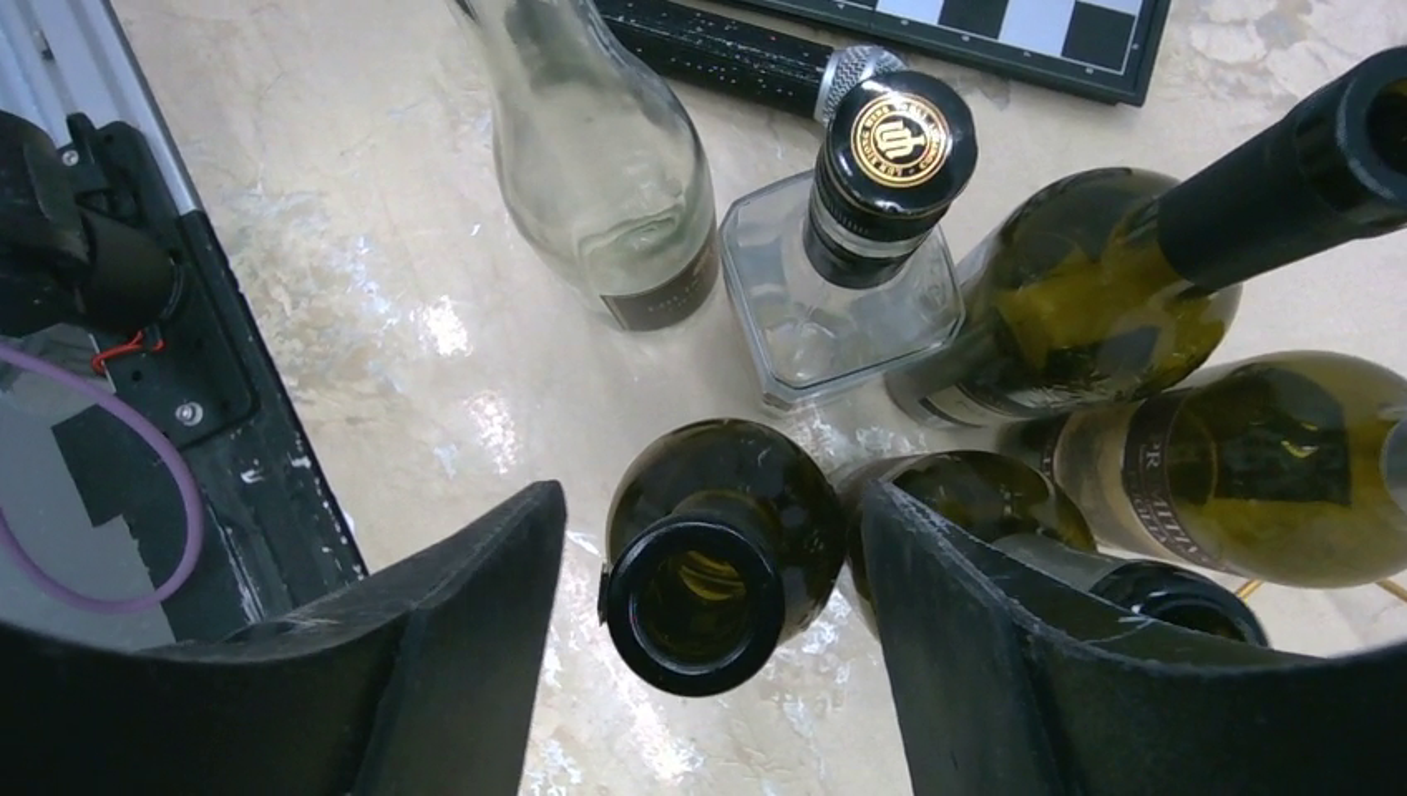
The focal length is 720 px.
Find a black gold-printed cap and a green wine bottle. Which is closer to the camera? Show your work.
Black gold-printed cap: pixel (896, 161), depth ≈ 13.4 cm
Green wine bottle: pixel (1233, 476), depth ≈ 21.2 cm
Depths: 13.4 < 21.2
Closer: black gold-printed cap
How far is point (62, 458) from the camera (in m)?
0.416
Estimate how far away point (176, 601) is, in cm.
40.3
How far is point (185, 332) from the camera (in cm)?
41.5
